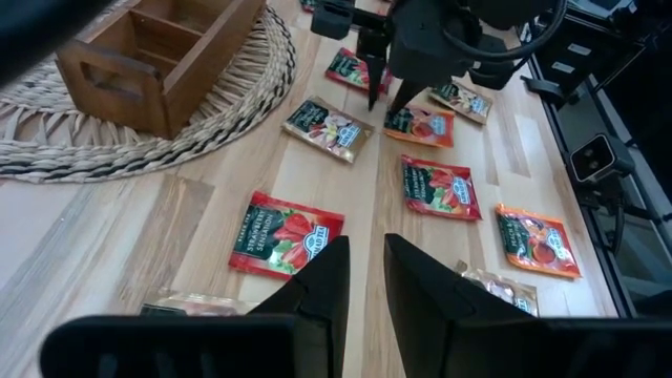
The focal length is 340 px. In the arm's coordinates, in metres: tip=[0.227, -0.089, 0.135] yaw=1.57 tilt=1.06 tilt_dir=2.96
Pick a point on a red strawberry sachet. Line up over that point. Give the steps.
Red strawberry sachet: at (288, 230)
Spot straight below the gripper: (286, 358)
Offset right in the picture ≈ -0.009 m
Offset up in the picture ≈ 0.089 m
Picture right, in the arm's axes = (cos(yaw), sin(yaw)) = (cos(1.57), sin(1.57)) = (0.001, 1.000)
Picture up, in the arm's axes = (-sin(yaw), cos(yaw)) = (-1.000, 0.001)
Move = offset right * picture right + offset up * picture up = -0.009 * (0.001, 1.000) + 0.089 * (-1.000, 0.001) = (-0.089, -0.009) m
Goal = tip + move = (0.227, -0.089) + (-0.089, -0.009) = (0.138, -0.098) m
Distance to move = sqrt((-0.089)^2 + (-0.009)^2) = 0.089 m
Lined up to begin with (within 0.02 m)? 0.089 >= 0.02, so no
